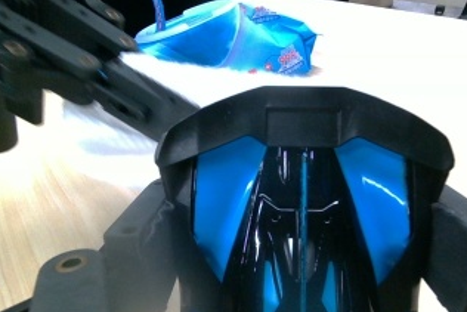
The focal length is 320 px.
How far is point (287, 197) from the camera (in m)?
0.077
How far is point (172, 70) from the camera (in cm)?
14.2
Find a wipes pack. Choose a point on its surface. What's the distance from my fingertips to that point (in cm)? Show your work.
Where the fingertips would meet: at (289, 192), depth ≈ 11.2 cm
Wipes pack: at (231, 34), depth ≈ 29.3 cm
Ahead = object depth - fingertip depth = 29.3 - 11.2 = 18.1 cm
Right of the fingertips ≈ -3.9 cm
Down from the fingertips ≈ -13.4 cm
Straight-line distance = √(ahead² + right² + down²) = √(18.1² + (-3.9)² + (-13.4)²) = 22.9 cm
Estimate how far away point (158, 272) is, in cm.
7.4
